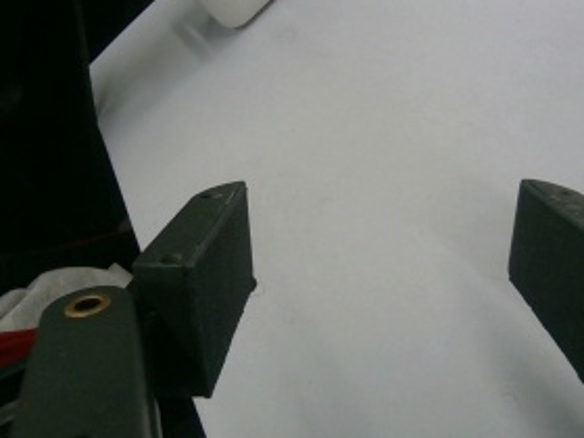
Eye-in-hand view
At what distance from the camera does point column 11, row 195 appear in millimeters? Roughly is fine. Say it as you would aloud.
Four hundred fifteen millimetres.
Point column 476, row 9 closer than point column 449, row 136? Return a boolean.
False
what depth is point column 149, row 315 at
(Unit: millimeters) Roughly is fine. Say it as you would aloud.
Seventy-eight millimetres.
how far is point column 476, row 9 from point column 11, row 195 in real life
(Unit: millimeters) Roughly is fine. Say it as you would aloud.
Three hundred ninety-two millimetres.
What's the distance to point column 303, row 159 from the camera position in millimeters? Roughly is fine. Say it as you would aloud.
Two hundred forty-seven millimetres.
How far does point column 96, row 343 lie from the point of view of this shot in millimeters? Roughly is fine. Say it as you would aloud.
Sixty-eight millimetres.
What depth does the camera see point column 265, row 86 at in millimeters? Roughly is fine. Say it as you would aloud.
Three hundred ten millimetres.
